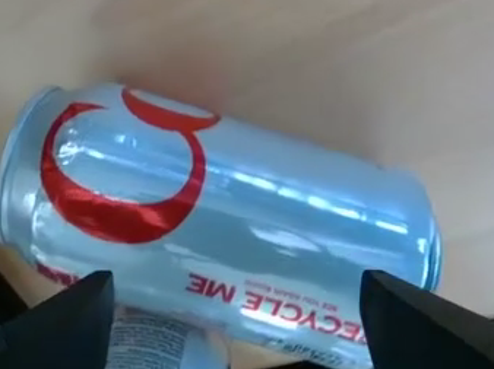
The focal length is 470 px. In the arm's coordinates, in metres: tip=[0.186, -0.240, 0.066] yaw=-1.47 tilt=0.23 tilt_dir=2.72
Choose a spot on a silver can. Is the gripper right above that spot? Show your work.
Silver can: pixel (214, 234)
Spot straight below the gripper: (236, 229)
Gap right in the image ~ -0.006 m
Gap up in the image ~ -0.001 m
Image right, in the arm's axes = (cos(yaw), sin(yaw)) = (cos(-1.47), sin(-1.47)) = (0.101, -0.995)
Image up, in the arm's axes = (-sin(yaw), cos(yaw)) = (0.995, 0.101)
Move = gap right * image right + gap up * image up = -0.006 * (0.101, -0.995) + (-0.001) * (0.995, 0.101) = (-0.002, 0.006) m
New position = tip + move = (0.186, -0.240) + (-0.002, 0.006) = (0.184, -0.234) m
Distance to move = sqrt((-0.002)**2 + 0.006**2) = 0.006 m
Lined up (within 0.02 m)? 0.006 < 0.02, so yes
